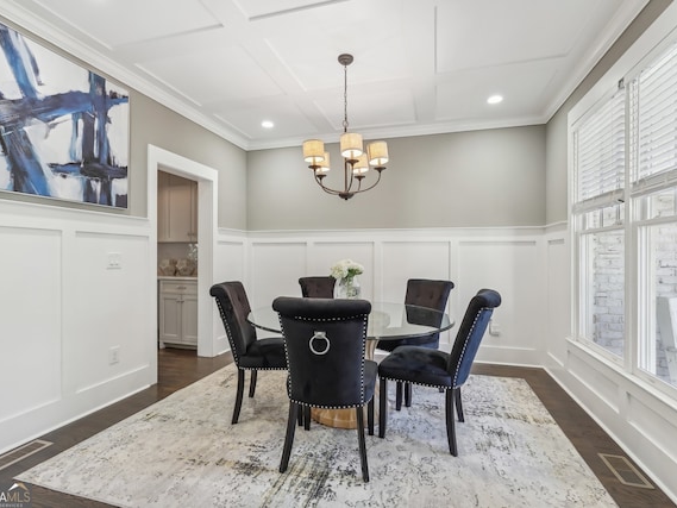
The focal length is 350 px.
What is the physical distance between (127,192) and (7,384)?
5.16ft

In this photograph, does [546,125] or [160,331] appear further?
[160,331]

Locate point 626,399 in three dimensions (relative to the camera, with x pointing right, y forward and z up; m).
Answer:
(1.78, 2.17, -0.90)

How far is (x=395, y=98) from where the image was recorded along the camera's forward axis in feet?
11.0

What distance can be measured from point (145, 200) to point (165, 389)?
170cm

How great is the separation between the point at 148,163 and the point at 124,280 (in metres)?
1.06

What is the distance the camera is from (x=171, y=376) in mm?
3428

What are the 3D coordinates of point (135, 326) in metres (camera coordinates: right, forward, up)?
(-1.78, 3.03, -0.63)

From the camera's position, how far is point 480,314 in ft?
6.64

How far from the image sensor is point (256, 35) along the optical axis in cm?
240

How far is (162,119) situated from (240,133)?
3.88ft

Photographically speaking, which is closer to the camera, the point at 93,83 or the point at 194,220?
the point at 93,83

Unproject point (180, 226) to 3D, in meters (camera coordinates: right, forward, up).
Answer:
(-2.20, 4.84, 0.38)

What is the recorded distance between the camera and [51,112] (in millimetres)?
2331

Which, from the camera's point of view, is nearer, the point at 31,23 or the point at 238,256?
the point at 31,23

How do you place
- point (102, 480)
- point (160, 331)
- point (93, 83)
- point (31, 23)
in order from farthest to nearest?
point (160, 331), point (93, 83), point (31, 23), point (102, 480)

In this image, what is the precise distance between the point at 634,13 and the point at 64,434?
14.5 ft

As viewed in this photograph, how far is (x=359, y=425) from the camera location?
1.87m

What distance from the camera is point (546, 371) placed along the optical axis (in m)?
3.60

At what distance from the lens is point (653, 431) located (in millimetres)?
1912

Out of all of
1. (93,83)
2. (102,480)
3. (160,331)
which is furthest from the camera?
(160,331)

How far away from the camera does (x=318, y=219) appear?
450cm

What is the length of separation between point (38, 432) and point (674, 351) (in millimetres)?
3854
